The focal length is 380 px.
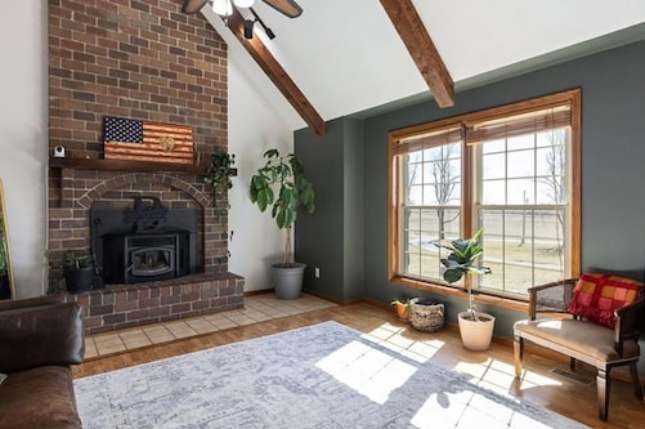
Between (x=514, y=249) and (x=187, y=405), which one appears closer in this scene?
(x=187, y=405)

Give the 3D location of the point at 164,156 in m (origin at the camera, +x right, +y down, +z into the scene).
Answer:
(-1.87, -0.69, 4.61)

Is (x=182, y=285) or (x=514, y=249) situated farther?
(x=182, y=285)

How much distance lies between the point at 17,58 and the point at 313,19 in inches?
119

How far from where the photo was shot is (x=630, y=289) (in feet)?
8.31

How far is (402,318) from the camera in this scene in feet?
13.8

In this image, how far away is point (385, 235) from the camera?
472cm

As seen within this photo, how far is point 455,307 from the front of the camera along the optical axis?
12.9ft

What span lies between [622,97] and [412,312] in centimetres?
251

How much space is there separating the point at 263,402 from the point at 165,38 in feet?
14.0

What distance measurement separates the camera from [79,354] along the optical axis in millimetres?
2155

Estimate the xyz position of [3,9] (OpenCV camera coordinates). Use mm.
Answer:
(-3164, -2030, 3888)

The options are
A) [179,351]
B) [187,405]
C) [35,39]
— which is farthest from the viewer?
[35,39]

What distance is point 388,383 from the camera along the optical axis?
273cm

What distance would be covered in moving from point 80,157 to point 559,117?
4.64 metres

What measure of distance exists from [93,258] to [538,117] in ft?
15.1

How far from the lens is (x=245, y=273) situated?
17.9 feet

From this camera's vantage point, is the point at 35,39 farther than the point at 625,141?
Yes

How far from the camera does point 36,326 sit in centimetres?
205

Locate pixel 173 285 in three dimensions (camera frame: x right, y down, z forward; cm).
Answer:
(-167, 80, 436)

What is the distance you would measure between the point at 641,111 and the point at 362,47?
235cm

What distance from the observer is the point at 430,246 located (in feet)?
14.2

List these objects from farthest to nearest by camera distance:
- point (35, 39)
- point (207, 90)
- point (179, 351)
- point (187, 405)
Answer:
point (207, 90) > point (35, 39) > point (179, 351) > point (187, 405)
